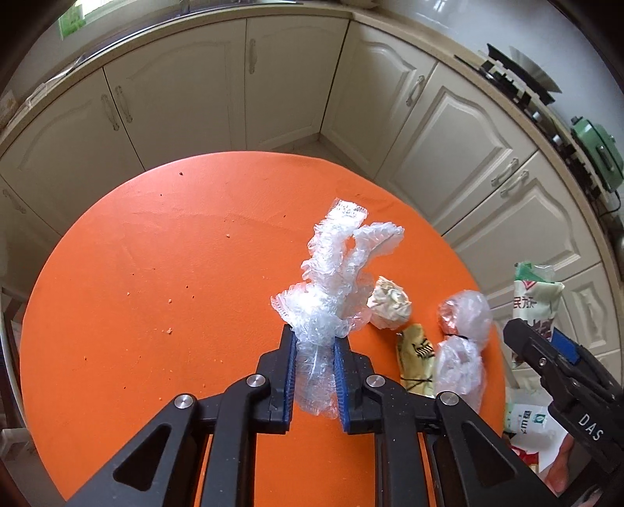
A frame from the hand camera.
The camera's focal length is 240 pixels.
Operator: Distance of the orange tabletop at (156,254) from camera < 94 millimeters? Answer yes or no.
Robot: No
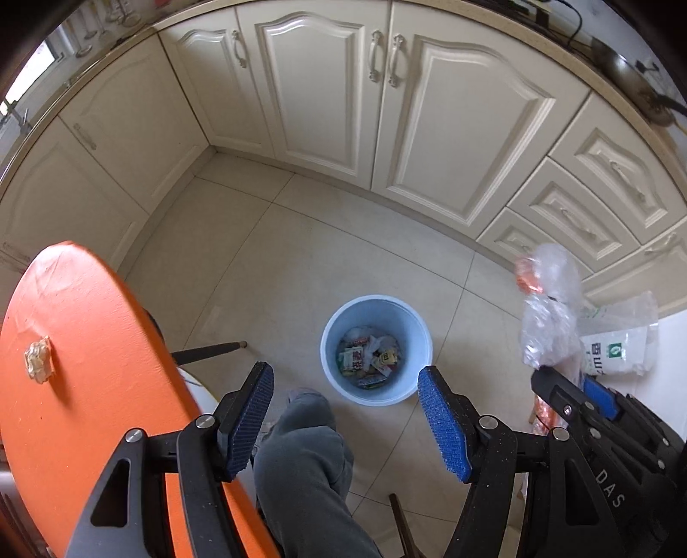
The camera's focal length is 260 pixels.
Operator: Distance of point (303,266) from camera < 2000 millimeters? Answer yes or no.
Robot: Yes
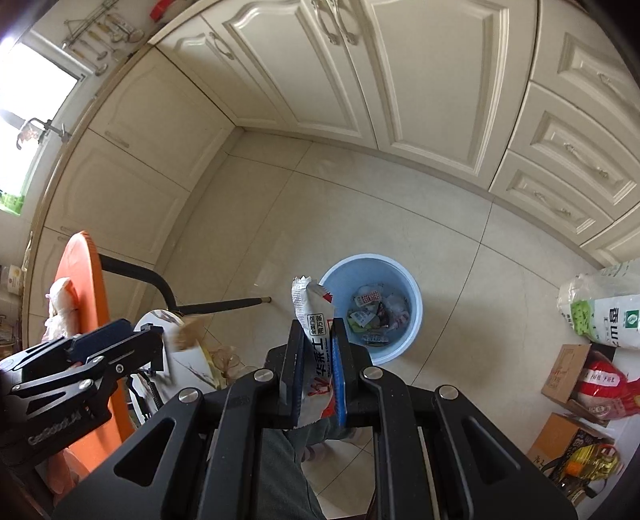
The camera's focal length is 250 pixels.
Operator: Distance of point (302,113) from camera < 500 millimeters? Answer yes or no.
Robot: No
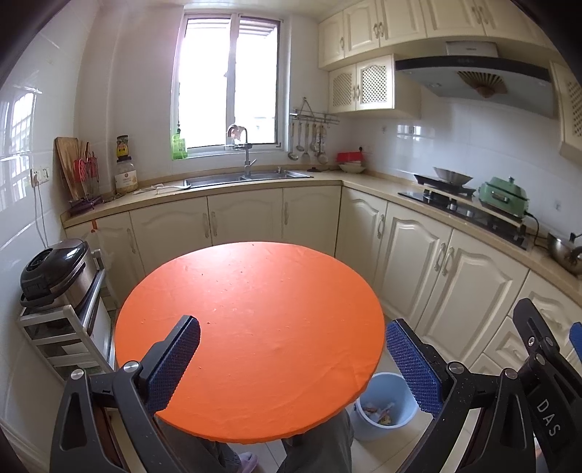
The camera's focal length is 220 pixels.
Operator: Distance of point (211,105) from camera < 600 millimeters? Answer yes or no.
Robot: No
